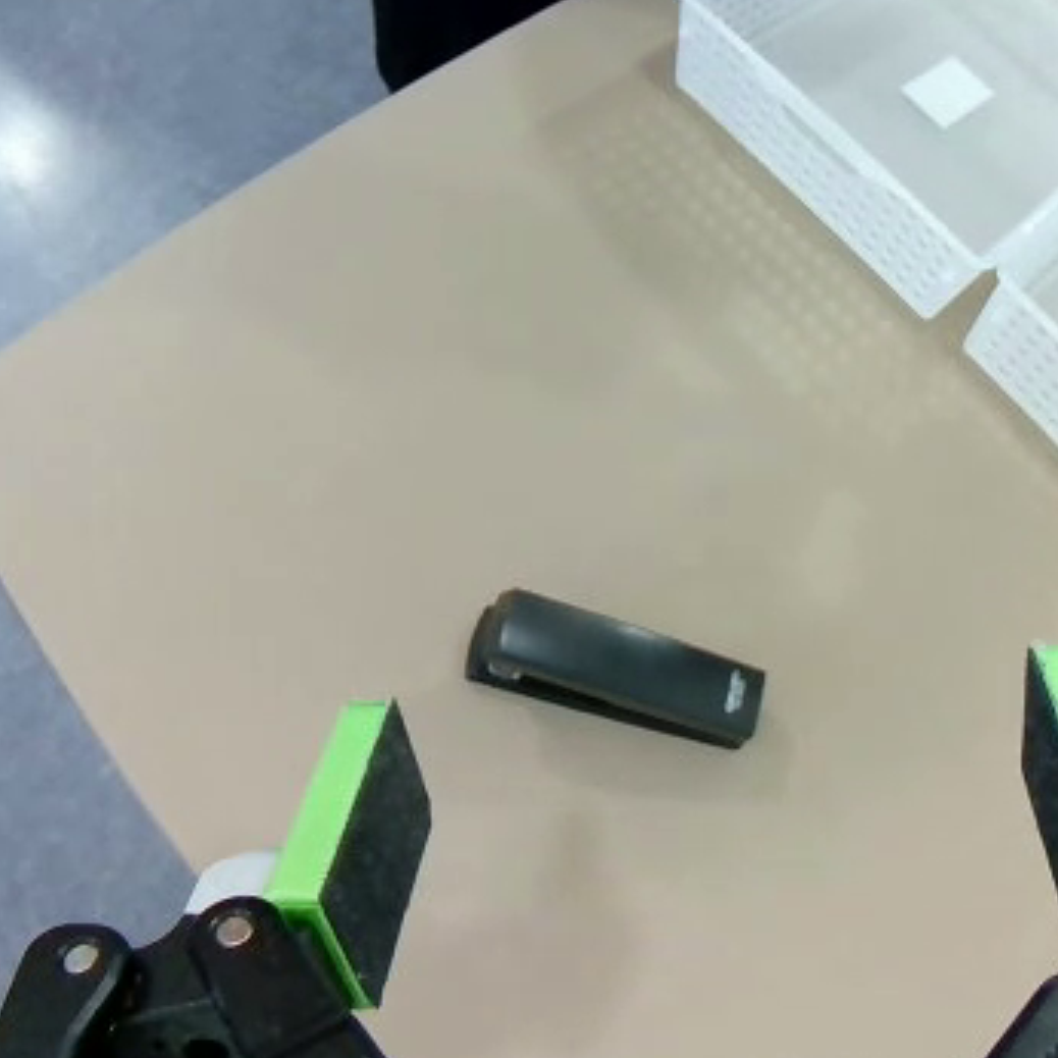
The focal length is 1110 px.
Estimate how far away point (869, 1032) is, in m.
0.408
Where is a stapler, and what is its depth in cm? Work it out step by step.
Location: (616, 671)
Edge pixels: (476, 630), (759, 709)
Span in the image = √((759 - 476)² + (709 - 630)²) = 294 px
Actual span ≈ 11.6 cm
Distance from the camera = focal length · actual span / span in the image = 1110 · 11.6 / 294 = 43.8 cm
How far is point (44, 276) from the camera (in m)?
1.479
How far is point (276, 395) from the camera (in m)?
0.491
